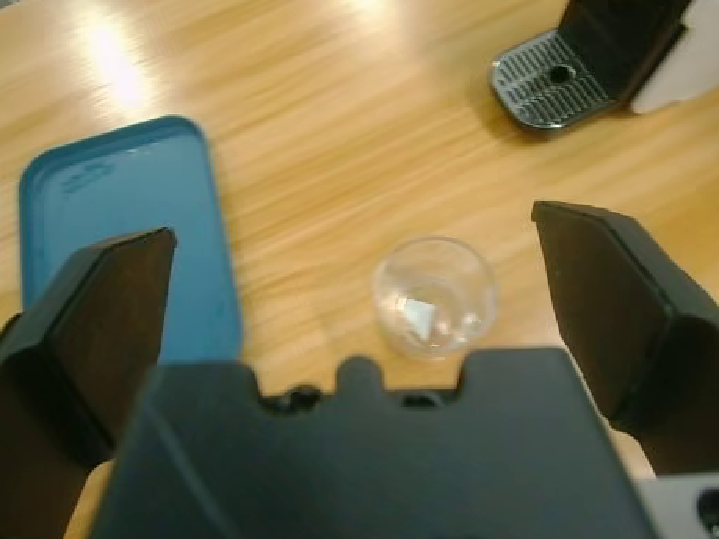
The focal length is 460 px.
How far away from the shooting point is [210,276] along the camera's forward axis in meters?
0.373

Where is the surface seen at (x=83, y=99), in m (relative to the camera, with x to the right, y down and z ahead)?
(-0.262, -0.162, 0.436)

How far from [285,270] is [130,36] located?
296 mm

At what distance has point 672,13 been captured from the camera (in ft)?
0.926

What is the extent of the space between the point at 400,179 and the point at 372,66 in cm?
11.7

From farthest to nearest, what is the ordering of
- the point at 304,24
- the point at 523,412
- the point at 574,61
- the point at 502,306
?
1. the point at 304,24
2. the point at 574,61
3. the point at 502,306
4. the point at 523,412

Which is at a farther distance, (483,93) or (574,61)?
(483,93)

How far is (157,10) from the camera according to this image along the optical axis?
1.508ft

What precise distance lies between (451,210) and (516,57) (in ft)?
0.454

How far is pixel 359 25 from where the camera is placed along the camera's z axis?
0.434 m

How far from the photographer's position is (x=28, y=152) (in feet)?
1.388

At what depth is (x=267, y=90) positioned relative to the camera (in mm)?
422

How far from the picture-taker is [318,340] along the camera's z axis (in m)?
0.353

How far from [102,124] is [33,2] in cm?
18.9

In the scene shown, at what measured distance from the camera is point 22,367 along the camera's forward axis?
71 millimetres

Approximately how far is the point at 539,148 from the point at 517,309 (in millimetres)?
139

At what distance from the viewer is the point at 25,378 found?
0.072 m

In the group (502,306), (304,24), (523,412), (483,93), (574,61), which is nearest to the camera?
(523,412)

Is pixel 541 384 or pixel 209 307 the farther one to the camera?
pixel 209 307

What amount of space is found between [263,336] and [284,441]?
0.316 meters

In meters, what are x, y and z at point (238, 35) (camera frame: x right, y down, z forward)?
(-0.116, -0.225, 0.442)

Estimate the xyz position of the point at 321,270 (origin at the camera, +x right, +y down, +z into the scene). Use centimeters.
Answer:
(-3.0, 0.1, 36.9)

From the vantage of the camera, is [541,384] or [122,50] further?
[122,50]
